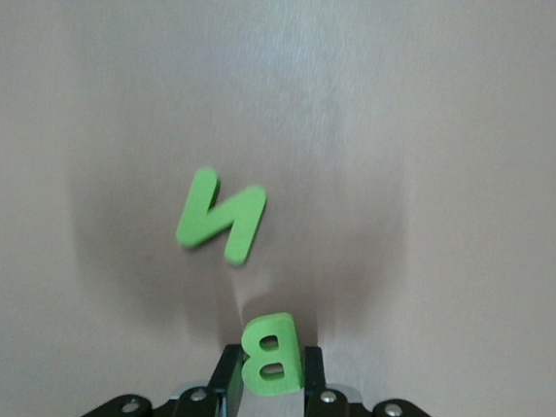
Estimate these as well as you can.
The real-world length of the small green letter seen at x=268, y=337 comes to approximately 3.3cm.
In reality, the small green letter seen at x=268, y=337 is 2.1cm wide.
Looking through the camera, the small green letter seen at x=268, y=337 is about 15.9cm away.
